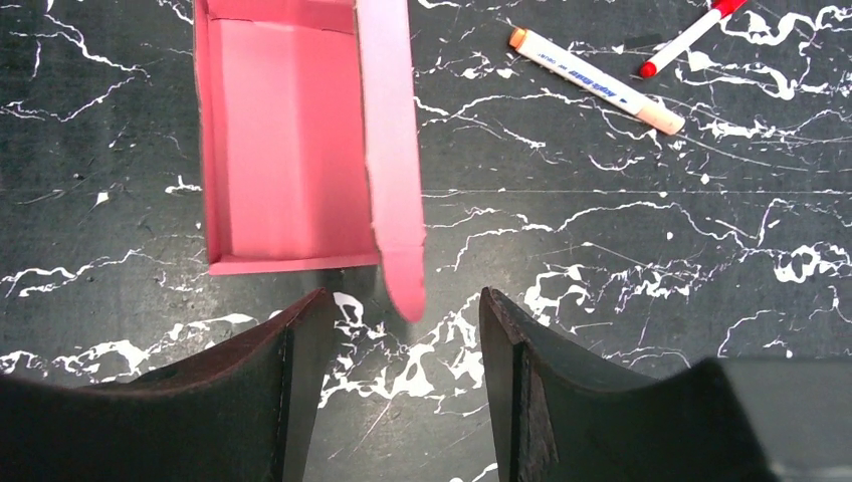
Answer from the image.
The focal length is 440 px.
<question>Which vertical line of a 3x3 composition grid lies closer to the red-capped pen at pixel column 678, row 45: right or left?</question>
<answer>right</answer>
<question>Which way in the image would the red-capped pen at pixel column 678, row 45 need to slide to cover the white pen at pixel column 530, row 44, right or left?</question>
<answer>left</answer>
